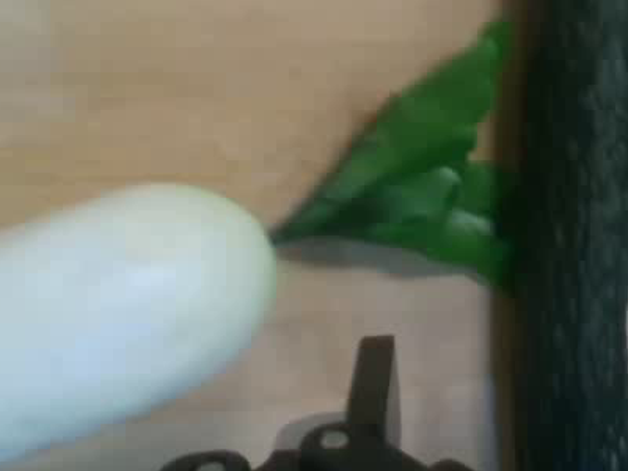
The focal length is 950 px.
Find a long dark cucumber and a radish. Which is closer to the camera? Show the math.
Long dark cucumber: at (584, 181), depth ≈ 26.3 cm
Radish: at (80, 333), depth ≈ 22.4 cm
Comparison: 22.4 < 26.3
Closer to the camera: radish
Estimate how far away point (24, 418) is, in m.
0.22
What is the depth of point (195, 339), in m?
0.24
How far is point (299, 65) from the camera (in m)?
0.30
